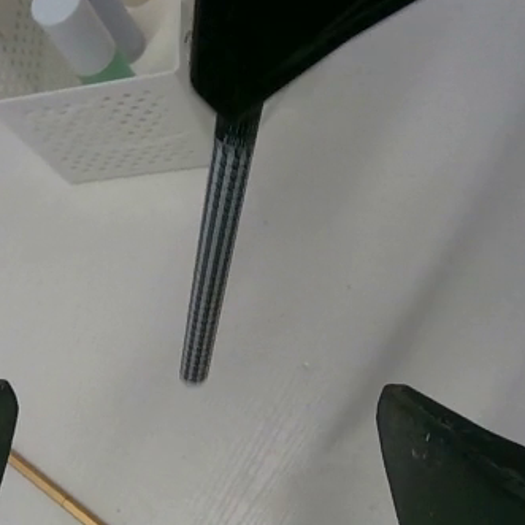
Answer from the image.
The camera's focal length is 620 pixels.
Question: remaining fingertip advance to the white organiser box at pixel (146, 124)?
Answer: 244 mm

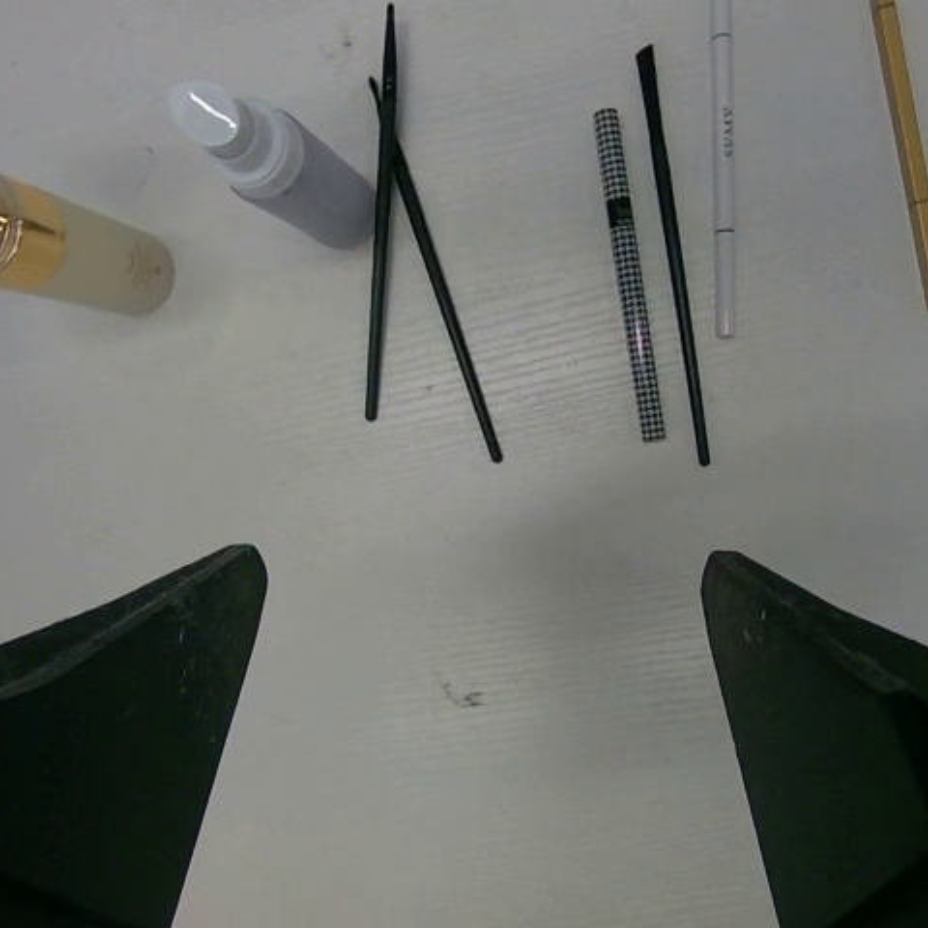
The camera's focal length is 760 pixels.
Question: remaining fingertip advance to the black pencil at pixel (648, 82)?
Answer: 219 mm

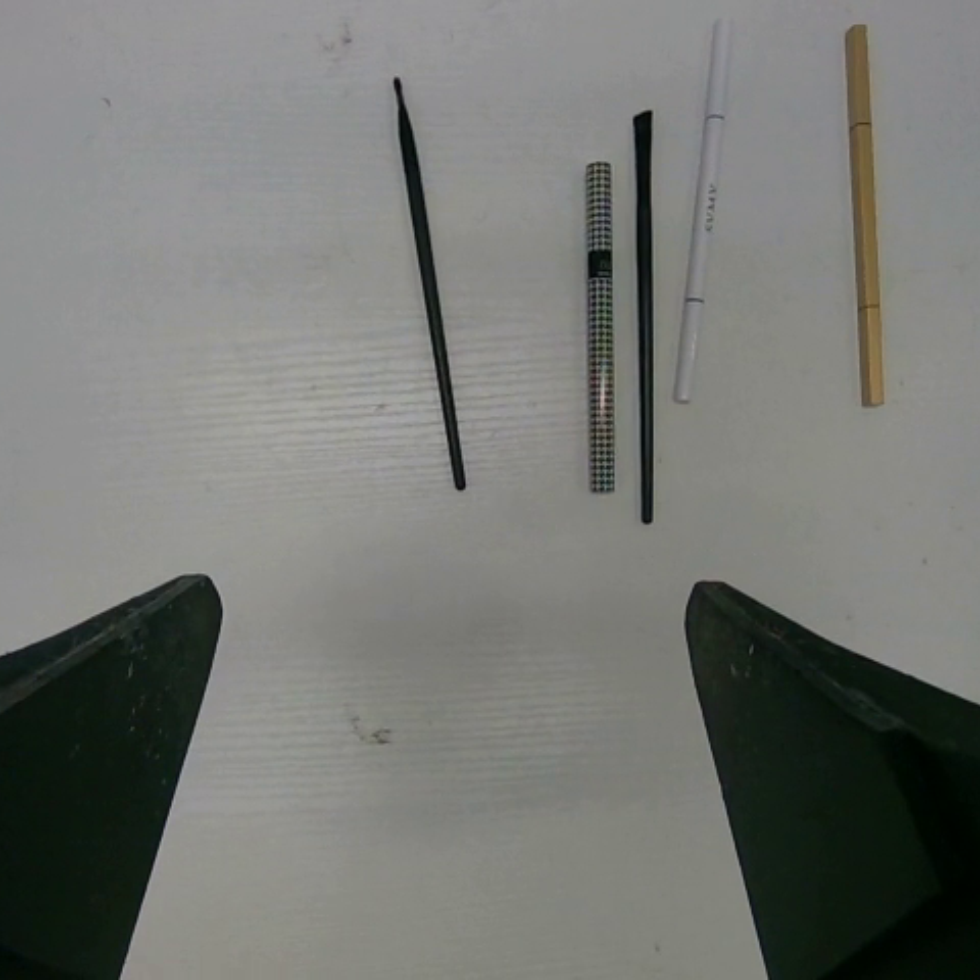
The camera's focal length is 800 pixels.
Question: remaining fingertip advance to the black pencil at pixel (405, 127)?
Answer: 227 mm

